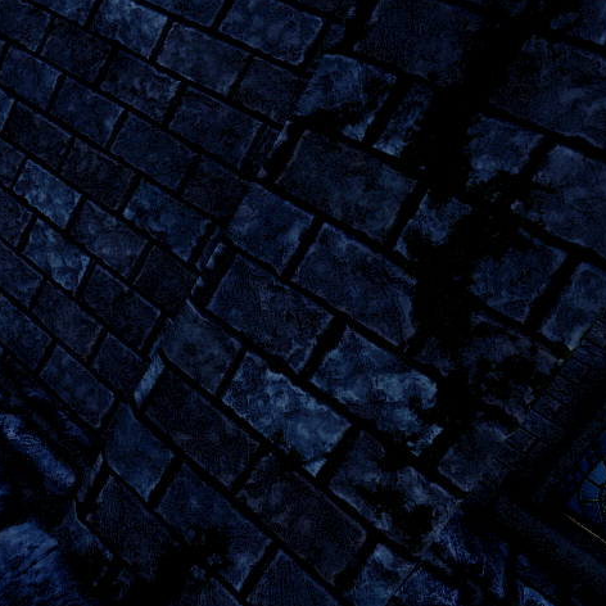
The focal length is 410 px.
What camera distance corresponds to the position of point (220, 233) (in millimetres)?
1390

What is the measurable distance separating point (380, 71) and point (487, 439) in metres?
0.86

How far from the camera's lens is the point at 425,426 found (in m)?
0.97

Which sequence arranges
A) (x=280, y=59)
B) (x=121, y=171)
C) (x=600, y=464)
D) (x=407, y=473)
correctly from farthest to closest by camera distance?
(x=600, y=464)
(x=121, y=171)
(x=280, y=59)
(x=407, y=473)

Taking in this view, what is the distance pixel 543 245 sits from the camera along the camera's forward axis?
897mm

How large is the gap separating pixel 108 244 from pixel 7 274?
0.54 metres

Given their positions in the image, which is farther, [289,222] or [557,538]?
[557,538]

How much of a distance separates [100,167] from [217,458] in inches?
46.2

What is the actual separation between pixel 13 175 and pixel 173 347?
1.22 meters

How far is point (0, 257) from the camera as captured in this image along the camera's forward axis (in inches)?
64.9

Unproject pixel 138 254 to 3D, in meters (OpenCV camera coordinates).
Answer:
(-0.62, -0.18, 1.48)

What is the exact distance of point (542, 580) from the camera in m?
3.90

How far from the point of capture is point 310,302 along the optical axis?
3.35ft

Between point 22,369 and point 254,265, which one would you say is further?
point 22,369

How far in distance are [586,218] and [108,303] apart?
147cm

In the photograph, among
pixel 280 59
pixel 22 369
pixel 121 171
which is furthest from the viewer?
pixel 22 369

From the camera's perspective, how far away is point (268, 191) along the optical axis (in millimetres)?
1040

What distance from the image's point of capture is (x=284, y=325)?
1.04 meters

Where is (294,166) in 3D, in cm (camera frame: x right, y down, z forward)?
(-2, -35, 102)

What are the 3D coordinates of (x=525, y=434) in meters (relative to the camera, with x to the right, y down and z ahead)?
(1.95, 1.15, 3.95)

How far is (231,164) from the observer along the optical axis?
137 cm

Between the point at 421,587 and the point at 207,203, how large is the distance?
3747 millimetres
